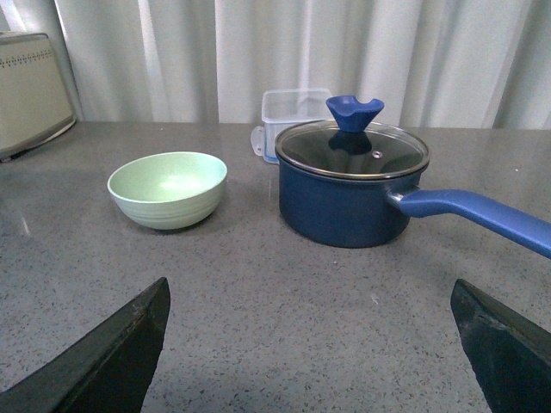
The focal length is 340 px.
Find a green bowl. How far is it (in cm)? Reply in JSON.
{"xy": [168, 190], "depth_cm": 45.3}
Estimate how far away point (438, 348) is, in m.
0.262
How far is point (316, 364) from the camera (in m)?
0.251
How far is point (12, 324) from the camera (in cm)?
28.3
